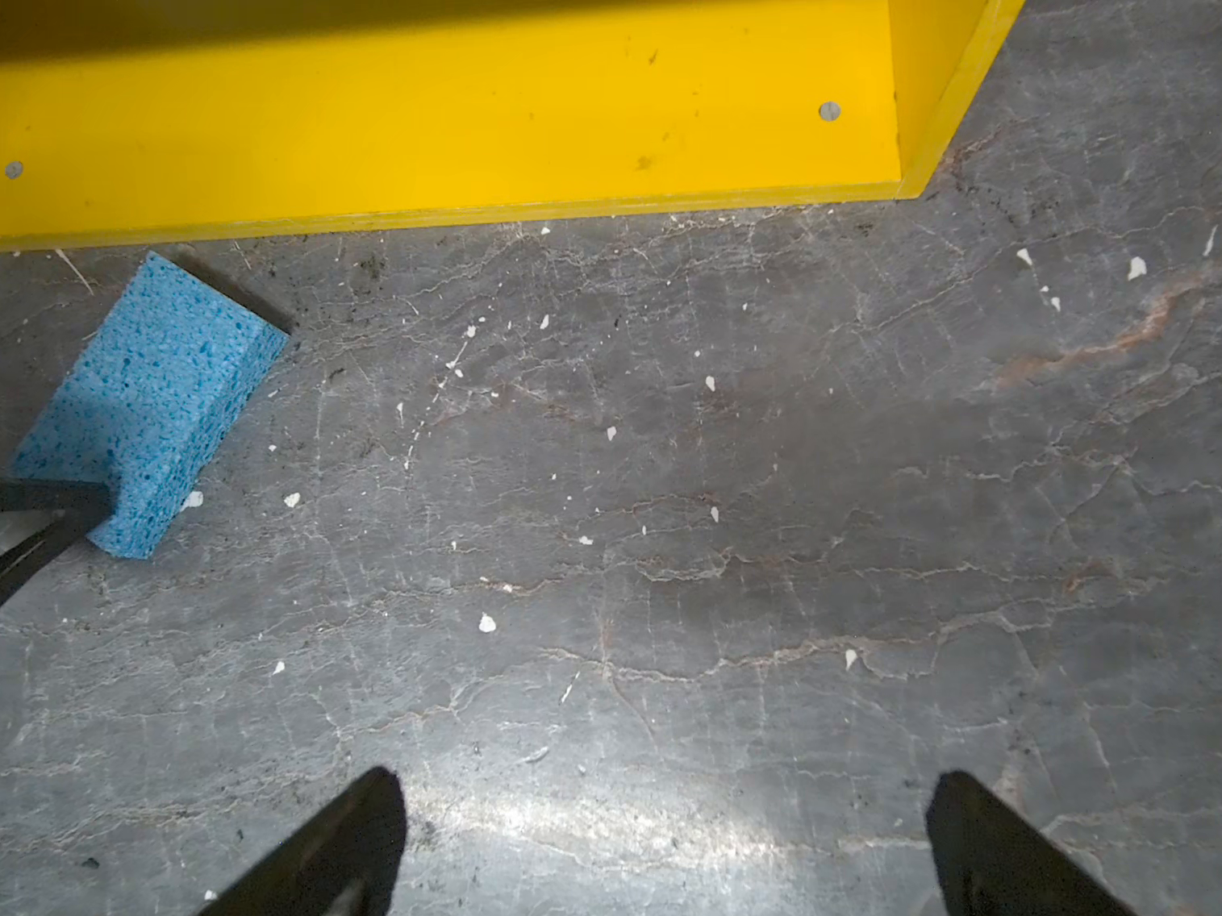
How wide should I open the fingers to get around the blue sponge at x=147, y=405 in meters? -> 0.075 meters
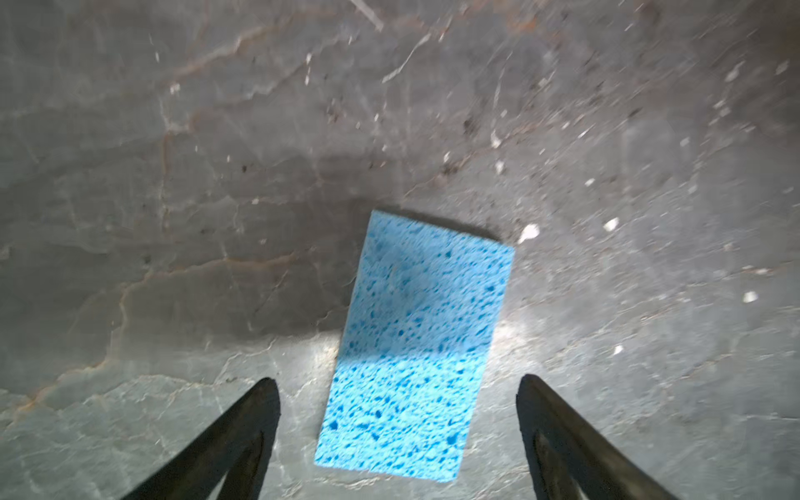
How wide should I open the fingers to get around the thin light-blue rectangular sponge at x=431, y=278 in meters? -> 0.074 meters
